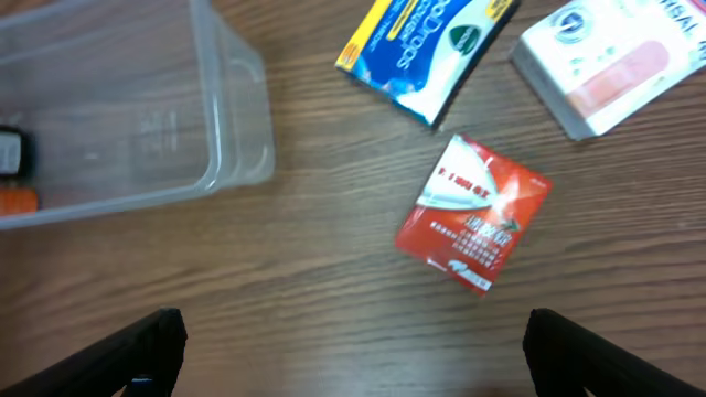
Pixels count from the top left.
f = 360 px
How far forward is the red box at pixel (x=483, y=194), measured from the fingertips along where the gripper points (meters)? Round it. approximately 0.14 m
Is the red box leftwards compared to the claw? no
